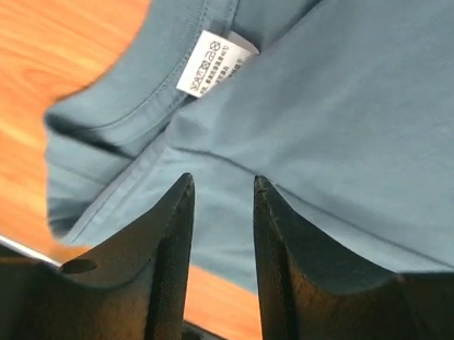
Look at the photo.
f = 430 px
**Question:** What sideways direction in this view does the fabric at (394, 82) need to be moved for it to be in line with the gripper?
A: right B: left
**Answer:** B

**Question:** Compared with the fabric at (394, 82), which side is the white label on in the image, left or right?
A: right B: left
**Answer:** B

